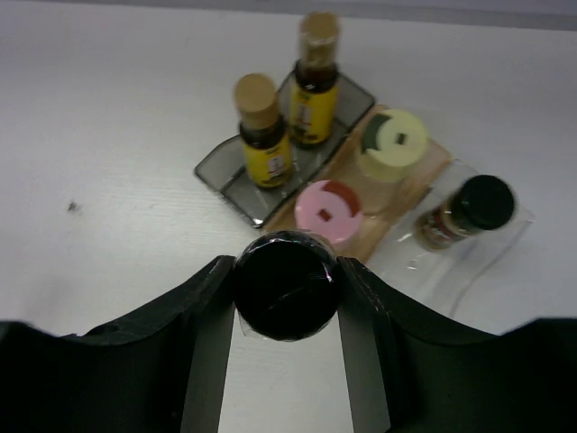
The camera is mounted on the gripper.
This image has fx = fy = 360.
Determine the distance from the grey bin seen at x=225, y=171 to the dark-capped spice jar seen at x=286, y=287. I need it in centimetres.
Best guess: 23.7 centimetres.
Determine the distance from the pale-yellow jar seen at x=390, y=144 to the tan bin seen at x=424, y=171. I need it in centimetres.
Best guess: 7.3 centimetres.
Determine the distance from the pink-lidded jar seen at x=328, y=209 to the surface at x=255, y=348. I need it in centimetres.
Best guess: 16.4 centimetres.
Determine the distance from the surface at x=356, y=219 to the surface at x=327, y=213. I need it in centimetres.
Best guess: 2.0 centimetres.
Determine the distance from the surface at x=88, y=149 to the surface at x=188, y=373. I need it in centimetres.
Best guess: 37.9 centimetres.
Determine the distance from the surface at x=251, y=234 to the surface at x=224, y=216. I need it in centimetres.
Best guess: 3.5 centimetres.
